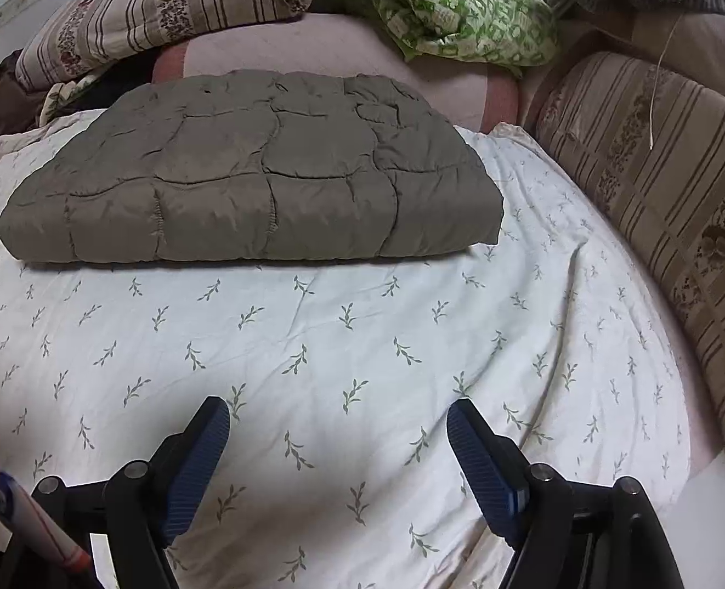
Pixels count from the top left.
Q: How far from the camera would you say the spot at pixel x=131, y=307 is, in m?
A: In this image, the depth of the spot at pixel x=131, y=307 is roughly 0.247 meters.
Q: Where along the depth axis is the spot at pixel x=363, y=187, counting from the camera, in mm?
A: The spot at pixel x=363, y=187 appears at a camera distance of 263 millimeters.
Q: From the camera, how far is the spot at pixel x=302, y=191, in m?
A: The spot at pixel x=302, y=191 lies at roughly 0.255 meters from the camera.
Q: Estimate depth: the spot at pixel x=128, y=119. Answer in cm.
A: The camera sees the spot at pixel x=128, y=119 at a depth of 28.8 centimeters.
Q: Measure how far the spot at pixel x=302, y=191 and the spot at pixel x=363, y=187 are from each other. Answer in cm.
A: As the crow flies, the spot at pixel x=302, y=191 to the spot at pixel x=363, y=187 is 4.9 centimeters.
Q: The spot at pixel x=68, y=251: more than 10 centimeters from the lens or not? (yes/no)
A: Yes
